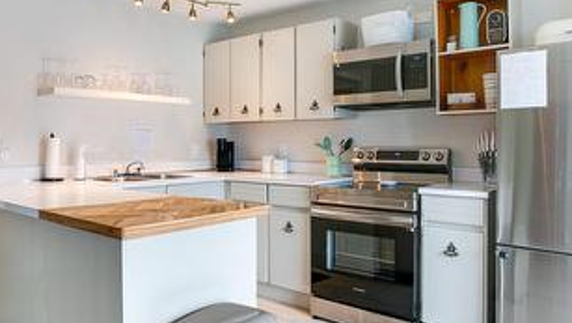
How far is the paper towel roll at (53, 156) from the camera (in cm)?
335.4
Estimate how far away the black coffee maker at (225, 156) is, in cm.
450.0
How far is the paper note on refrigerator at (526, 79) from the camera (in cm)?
243.9
